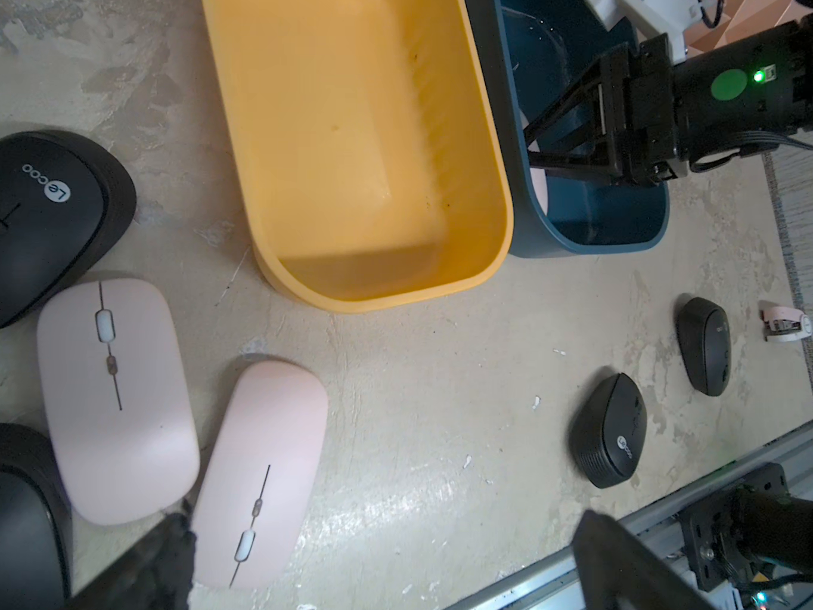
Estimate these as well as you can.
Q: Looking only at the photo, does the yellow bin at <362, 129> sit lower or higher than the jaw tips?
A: higher
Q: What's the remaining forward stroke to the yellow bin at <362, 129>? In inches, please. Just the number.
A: 9.6
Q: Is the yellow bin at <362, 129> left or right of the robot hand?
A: left
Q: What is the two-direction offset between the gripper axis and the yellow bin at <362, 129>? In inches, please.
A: 0.9 left, 2.6 up
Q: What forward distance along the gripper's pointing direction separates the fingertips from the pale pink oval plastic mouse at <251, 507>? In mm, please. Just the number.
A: 80
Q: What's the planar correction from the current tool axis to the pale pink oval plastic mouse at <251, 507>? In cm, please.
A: 7.5 left, 9.4 down
